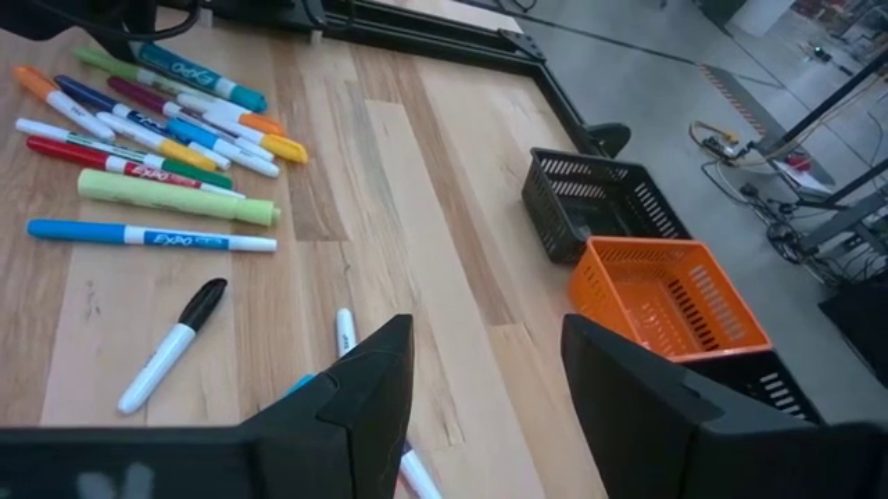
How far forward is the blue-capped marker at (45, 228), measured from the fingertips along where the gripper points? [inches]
The blue-capped marker at (45, 228) is 6.0in ahead.
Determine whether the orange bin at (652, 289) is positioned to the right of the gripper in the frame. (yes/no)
Yes
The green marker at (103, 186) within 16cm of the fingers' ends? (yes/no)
No
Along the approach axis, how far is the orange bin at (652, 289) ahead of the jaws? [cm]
Around 31.2cm to go.
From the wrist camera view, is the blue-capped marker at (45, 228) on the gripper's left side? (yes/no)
Yes
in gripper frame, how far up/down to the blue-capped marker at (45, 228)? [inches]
The gripper should go 0.9in down.
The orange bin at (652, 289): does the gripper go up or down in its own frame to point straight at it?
The gripper should go down.
